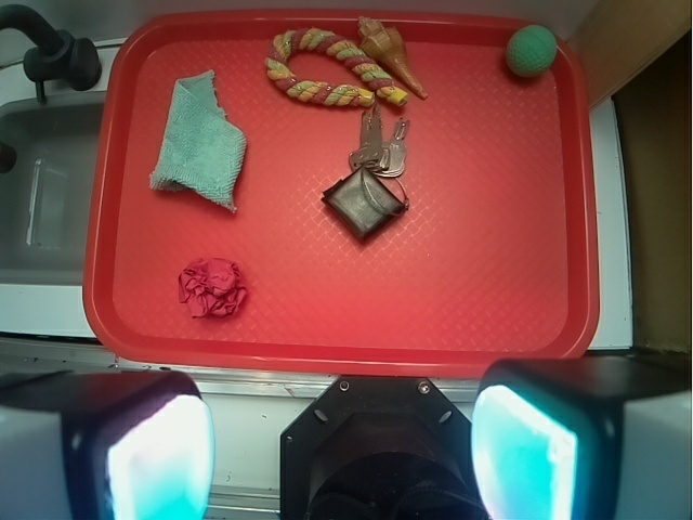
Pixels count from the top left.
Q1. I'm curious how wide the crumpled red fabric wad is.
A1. 5 cm.

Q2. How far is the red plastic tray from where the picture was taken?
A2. 29 cm.

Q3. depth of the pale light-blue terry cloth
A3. 30 cm.

